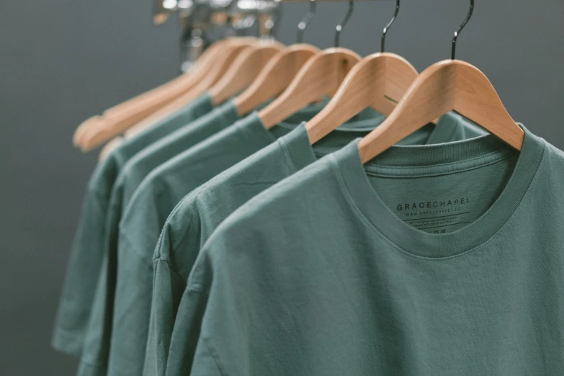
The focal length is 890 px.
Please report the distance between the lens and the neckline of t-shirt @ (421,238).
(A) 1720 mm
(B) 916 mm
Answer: (B)
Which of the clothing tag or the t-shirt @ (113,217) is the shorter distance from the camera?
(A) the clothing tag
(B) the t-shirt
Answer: (A)
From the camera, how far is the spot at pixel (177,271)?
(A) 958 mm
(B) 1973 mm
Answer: (A)
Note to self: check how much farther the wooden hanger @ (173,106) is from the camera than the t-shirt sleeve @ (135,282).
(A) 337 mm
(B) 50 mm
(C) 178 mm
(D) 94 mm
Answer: (A)
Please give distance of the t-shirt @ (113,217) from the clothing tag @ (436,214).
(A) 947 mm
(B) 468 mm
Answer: (B)
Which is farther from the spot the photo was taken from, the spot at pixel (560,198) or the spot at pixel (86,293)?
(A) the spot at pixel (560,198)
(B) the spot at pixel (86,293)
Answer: (B)
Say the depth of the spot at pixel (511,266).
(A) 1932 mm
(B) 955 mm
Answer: (B)
